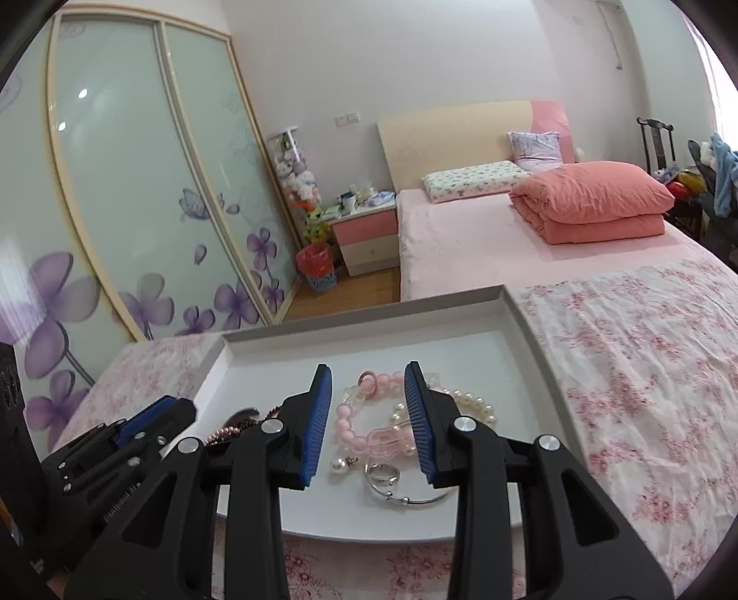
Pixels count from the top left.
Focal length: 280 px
Which of the surface at (469, 203) and the tray located at (369, 319) is at the greater distance from the camera? surface at (469, 203)
Which of the surface at (139, 193) and the surface at (313, 206) is at the greater distance from the camera? surface at (313, 206)
Which of the surface at (321, 286) and the surface at (519, 405) is at the greater distance from the camera? surface at (321, 286)
Which of the surface at (513, 198) and the surface at (350, 265) is at the greater distance from the camera? surface at (350, 265)
